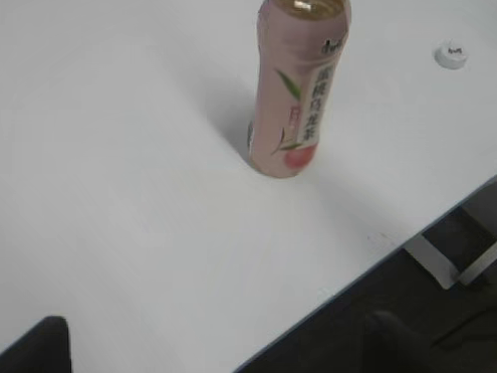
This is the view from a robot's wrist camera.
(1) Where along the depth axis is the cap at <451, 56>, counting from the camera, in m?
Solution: I'd estimate 0.475 m.
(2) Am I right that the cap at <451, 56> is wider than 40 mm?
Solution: no
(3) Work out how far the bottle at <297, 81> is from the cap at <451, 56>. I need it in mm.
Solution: That's roughly 238 mm.
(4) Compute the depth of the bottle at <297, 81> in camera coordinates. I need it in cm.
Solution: It's roughly 32.5 cm from the lens.
